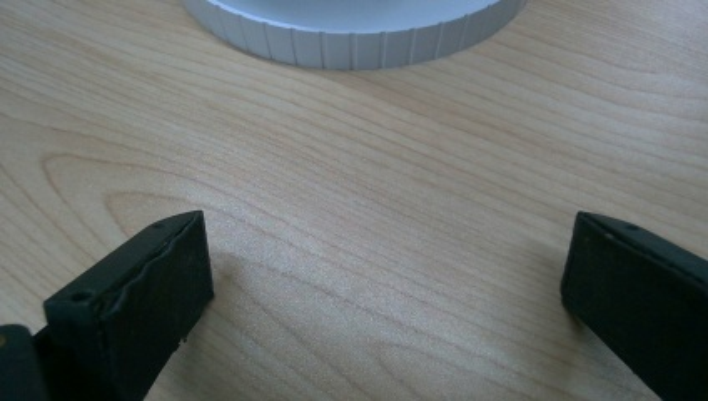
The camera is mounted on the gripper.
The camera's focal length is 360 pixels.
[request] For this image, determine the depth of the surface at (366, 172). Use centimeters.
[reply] 11.1cm
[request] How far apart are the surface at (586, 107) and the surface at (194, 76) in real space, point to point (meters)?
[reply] 0.137m
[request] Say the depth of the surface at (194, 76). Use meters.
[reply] 0.130m
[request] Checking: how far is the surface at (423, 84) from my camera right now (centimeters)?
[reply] 12.8cm
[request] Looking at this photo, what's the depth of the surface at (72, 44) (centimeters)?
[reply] 13.7cm
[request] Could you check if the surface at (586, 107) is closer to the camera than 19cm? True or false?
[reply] true
